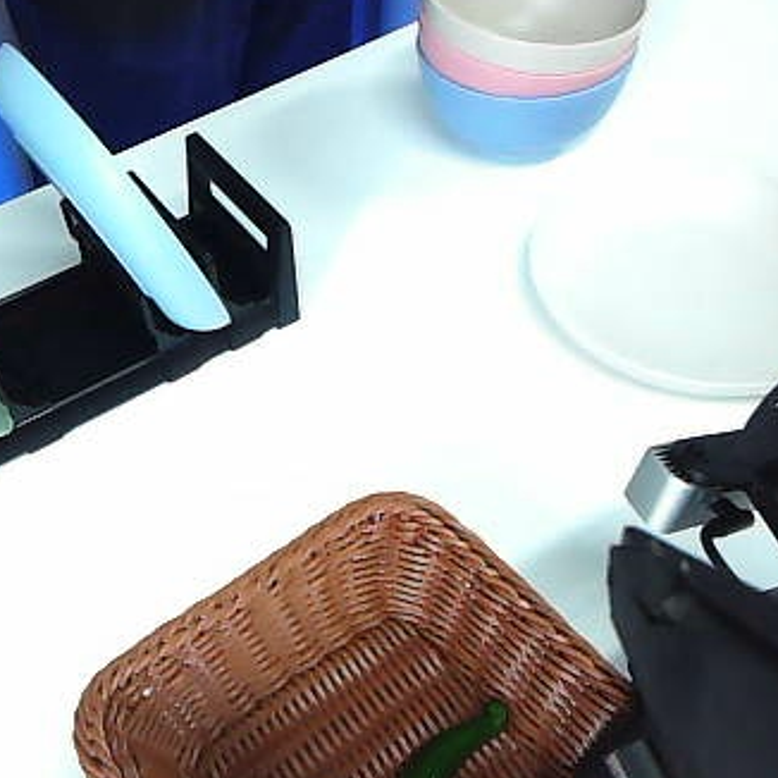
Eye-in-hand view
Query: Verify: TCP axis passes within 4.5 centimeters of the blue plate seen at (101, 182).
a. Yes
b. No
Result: b
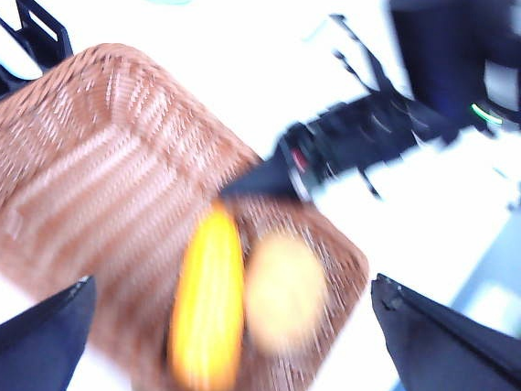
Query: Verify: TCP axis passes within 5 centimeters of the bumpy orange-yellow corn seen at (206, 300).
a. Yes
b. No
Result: b
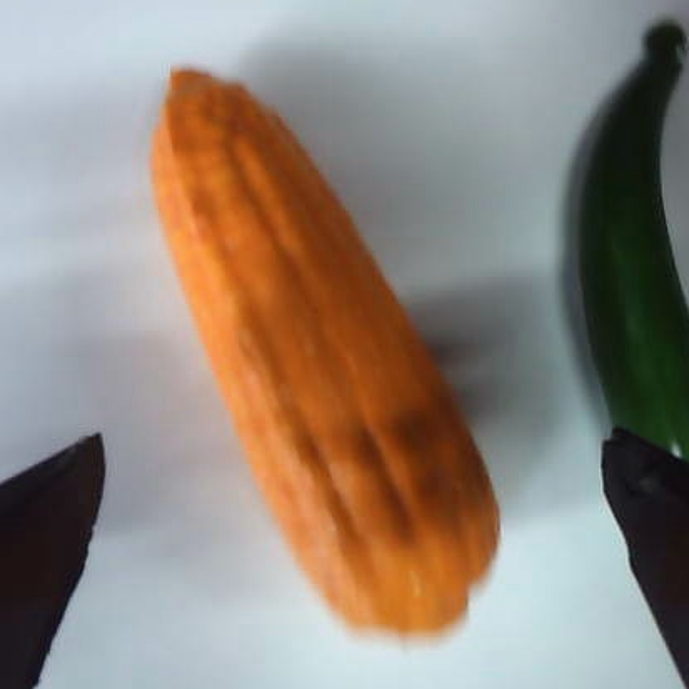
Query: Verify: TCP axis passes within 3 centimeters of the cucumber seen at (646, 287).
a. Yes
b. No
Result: b
